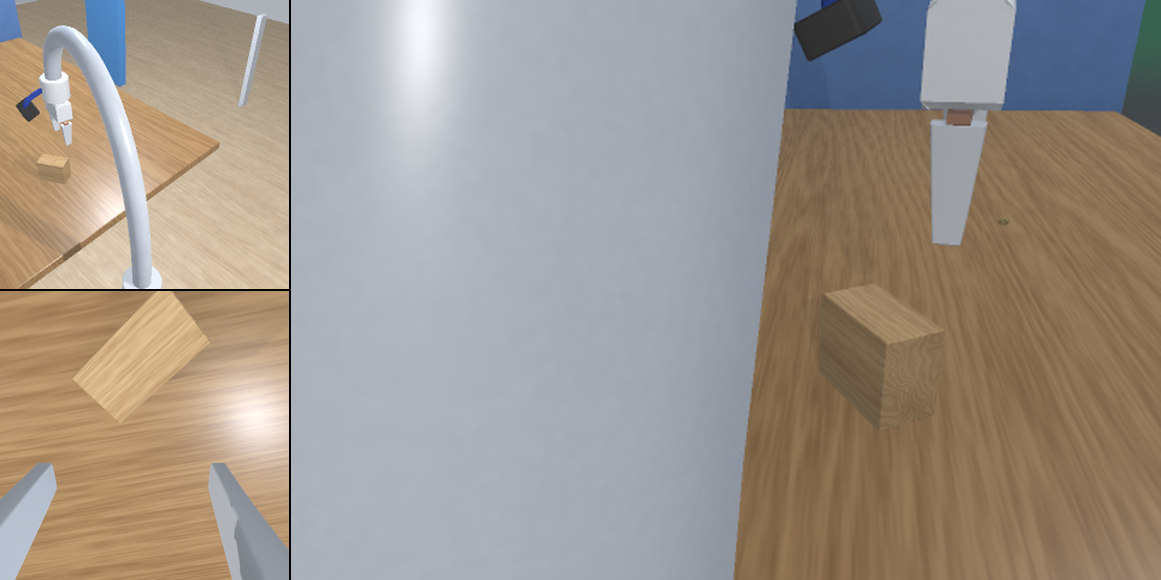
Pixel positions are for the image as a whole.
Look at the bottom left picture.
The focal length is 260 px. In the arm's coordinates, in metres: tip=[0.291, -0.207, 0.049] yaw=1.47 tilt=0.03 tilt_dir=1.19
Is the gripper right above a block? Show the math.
Block: at (141, 355)
Spot straight below the gripper: (138, 390)
Offset right in the image ~ 0.005 m
Offset up in the image ~ 0.043 m
Image right, in the arm's axes = (cos(yaw), sin(yaw)) = (cos(1.47), sin(1.47)) = (0.101, 0.995)
Image up, in the arm's axes = (-sin(yaw), cos(yaw)) = (-0.995, 0.101)
Move = offset right * image right + offset up * image up = 0.005 * (0.101, 0.995) + 0.043 * (-0.995, 0.101) = (-0.042, 0.009) m
New position = tip + move = (0.291, -0.207) + (-0.042, 0.009) = (0.249, -0.198) m
Distance to move = sqrt((-0.042)**2 + 0.009**2) = 0.043 m
Lined up (within 0.02 m)? 0.043 >= 0.02, so no
